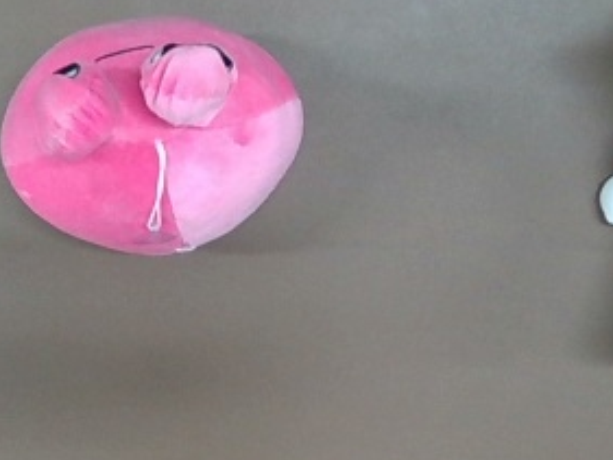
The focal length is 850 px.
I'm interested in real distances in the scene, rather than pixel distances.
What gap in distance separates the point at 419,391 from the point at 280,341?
114 millimetres

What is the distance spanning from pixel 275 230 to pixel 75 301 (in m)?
0.163

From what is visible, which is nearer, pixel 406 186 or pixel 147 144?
pixel 147 144

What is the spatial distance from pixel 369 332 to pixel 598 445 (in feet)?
0.654

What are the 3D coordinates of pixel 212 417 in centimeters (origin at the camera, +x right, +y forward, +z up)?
(-7.3, 64.8, -14.6)

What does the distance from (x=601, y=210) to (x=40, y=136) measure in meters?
0.399

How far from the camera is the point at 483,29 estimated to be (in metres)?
0.605

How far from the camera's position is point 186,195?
1.613 feet

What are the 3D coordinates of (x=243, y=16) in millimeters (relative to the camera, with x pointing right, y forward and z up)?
(-45, 603, 150)

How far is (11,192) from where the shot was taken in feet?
2.037

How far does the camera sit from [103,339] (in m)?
0.638

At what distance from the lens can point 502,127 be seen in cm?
61.5

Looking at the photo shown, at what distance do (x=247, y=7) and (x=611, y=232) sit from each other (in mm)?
309

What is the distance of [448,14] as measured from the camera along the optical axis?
0.604 metres

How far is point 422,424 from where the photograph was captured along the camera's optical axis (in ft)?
2.131

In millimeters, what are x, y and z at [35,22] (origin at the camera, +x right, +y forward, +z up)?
(-194, 603, 148)

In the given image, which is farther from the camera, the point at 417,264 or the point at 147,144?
the point at 417,264

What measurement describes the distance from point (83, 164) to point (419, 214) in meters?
0.258

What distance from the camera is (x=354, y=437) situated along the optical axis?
65.1 cm

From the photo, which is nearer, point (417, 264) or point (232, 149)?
point (232, 149)

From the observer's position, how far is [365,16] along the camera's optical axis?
1.981 ft
